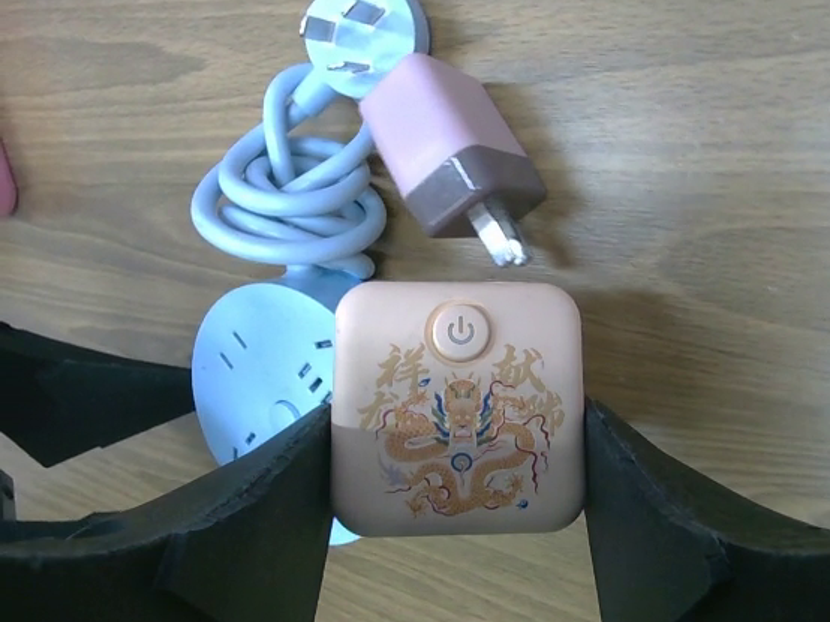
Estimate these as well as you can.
* **the power button est. width (meters):** 0.012
* **longest side of the pink adapter at 465,174 (meters):** 0.062
* **direct distance the power button at 460,327–the pink adapter at 465,174 (meters):** 0.045
* **the pink adapter at 465,174 camera distance (meters):** 0.149
* **distance camera to the power button (meters):** 0.126
